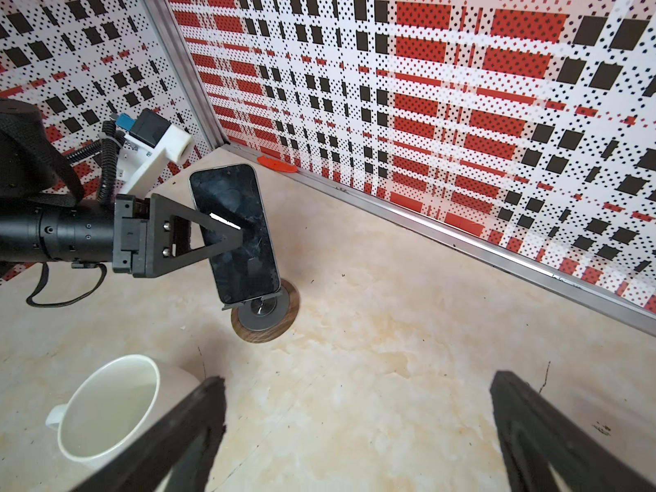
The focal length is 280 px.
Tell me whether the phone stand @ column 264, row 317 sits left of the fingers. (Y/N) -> Y
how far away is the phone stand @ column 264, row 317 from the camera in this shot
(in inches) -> approx. 14.8 inches
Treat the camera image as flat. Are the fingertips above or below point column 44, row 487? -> above
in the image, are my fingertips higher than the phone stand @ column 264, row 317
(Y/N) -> N
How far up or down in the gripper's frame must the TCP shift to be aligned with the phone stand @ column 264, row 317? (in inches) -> 6.5 inches down
